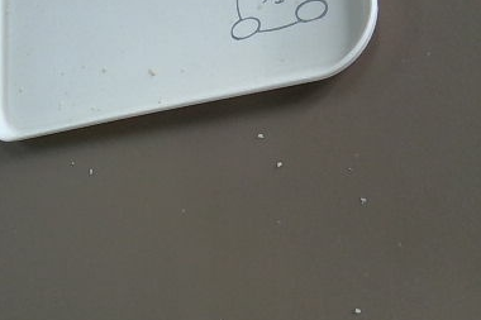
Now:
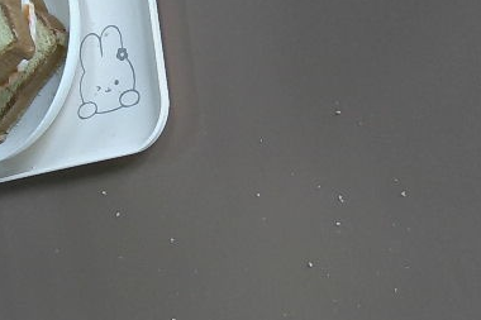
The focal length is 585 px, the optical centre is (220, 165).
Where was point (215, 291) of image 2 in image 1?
[431, 274]
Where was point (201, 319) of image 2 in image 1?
[405, 312]
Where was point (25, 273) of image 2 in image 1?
[135, 238]
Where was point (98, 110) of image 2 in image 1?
[261, 28]
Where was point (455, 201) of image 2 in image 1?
out of view
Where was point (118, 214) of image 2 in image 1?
[280, 164]
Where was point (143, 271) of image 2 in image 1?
[314, 241]
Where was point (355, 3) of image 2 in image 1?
out of view
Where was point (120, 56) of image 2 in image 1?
out of view
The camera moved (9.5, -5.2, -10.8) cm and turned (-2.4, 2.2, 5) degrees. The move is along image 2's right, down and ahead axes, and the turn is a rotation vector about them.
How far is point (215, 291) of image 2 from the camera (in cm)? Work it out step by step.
In image 1: (431, 274)
Lens distortion: small
With the camera's turn undone = (431, 274) rotated by (2.4, -2.2, -5) degrees = (412, 230)
Shift in x = 412 - 215 = 197 px
Pixels from centre = 412 - 220 = 192 px
Depth = (focal length × move right - pixels from centre × move ahead) / shift = (585 × 9.5 - 192 × (-10.8)) / 197 = (5557.5 - (-2073.6)) / 197 = 7631.1 / 197 = 38.7 cm
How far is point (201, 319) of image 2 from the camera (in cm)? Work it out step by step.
In image 1: (405, 312)
Lens distortion: small
With the camera's turn undone = (405, 312) rotated by (2.4, -2.2, -5) degrees = (390, 269)
Shift in x = 390 - 201 = 189 px
Pixels from centre = 390 - 220 = 170 px
Depth = (focal length × move right - pixels from centre × move ahead) / shift = (585 × 9.5 - 170 × (-10.8)) / 189 = (5557.5 - (-1836)) / 189 = 7393.5 / 189 = 39.1 cm
